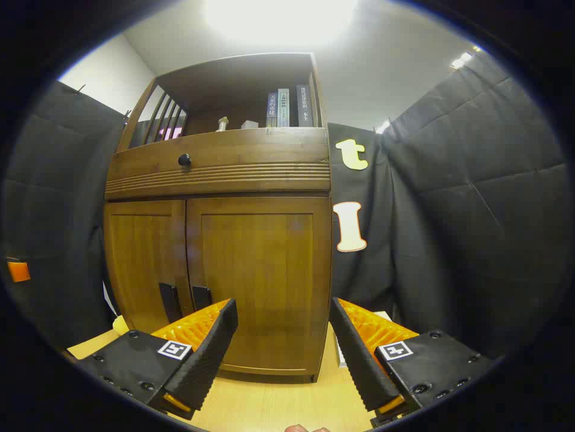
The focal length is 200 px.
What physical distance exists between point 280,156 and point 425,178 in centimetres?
84.8

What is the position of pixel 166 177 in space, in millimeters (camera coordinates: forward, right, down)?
(346, -258, -96)

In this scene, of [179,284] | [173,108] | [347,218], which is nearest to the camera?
[179,284]

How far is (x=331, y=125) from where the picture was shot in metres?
1.260

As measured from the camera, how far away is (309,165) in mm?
342

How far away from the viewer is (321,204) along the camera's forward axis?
13.40 inches

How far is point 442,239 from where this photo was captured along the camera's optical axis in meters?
0.672

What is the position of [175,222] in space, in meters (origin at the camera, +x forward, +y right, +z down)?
(0.341, -0.227, 0.013)

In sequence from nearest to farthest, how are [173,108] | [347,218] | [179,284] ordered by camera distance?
[179,284]
[173,108]
[347,218]

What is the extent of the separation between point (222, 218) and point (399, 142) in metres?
1.173

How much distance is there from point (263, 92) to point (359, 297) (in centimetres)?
128.5

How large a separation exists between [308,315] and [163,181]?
0.439 metres

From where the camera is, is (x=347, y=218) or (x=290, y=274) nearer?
(x=290, y=274)

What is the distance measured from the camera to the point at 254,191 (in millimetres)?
343

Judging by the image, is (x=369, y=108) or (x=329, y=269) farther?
(x=369, y=108)

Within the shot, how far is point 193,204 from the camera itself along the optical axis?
1.123ft

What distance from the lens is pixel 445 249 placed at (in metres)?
0.648

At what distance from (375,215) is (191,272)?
3.312ft

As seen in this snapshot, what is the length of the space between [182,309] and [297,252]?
29.9 centimetres

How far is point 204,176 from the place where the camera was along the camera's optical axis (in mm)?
345

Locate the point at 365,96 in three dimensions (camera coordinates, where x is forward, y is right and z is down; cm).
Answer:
(124.8, 67.4, -117.3)

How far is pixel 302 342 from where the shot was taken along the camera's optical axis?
331mm

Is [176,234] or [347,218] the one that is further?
[347,218]
